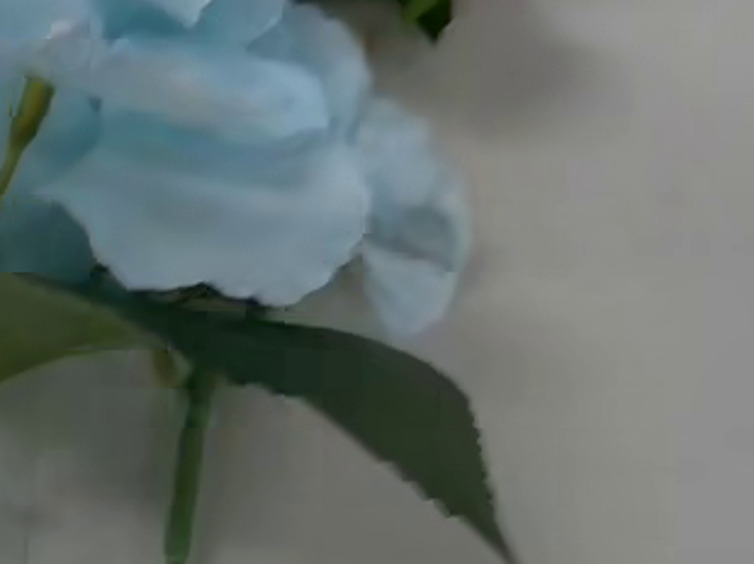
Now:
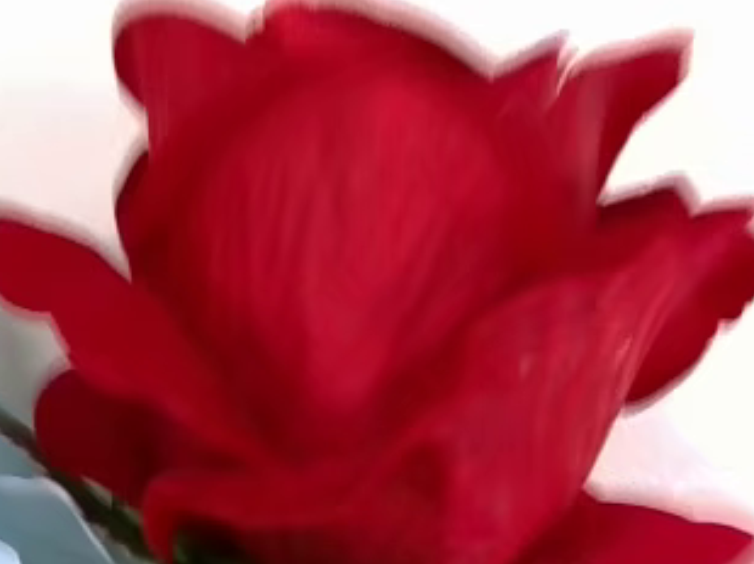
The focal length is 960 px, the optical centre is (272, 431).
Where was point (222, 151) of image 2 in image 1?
out of view
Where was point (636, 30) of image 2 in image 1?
out of view
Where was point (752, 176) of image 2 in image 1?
out of view
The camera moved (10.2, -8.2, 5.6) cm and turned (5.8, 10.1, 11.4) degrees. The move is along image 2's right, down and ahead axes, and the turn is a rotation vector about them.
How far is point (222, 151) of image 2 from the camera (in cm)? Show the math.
In image 1: out of view, so can't triangulate
Estimated depth: about 9.0 cm
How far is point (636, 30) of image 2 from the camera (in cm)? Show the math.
In image 1: out of view, so can't triangulate
Estimated depth: about 15.6 cm
